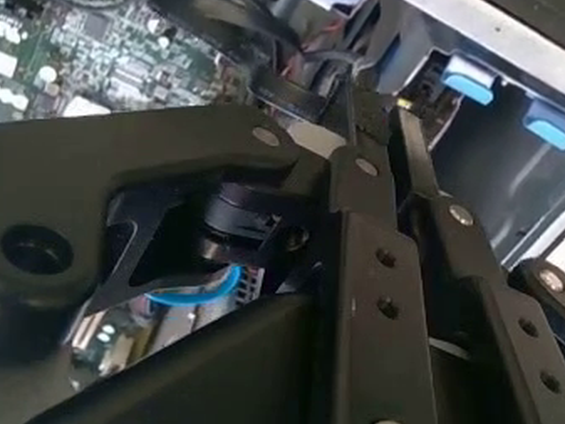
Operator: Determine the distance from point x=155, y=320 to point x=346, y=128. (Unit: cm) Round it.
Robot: 32 cm
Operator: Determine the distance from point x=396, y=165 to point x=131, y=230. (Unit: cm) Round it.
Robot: 7 cm
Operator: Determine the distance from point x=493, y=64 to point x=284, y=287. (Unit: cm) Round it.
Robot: 12 cm
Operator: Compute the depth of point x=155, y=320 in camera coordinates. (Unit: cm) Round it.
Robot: 44 cm
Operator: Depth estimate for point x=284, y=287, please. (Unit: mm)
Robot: 112 mm
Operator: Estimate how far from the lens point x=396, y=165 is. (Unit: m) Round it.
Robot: 0.14 m
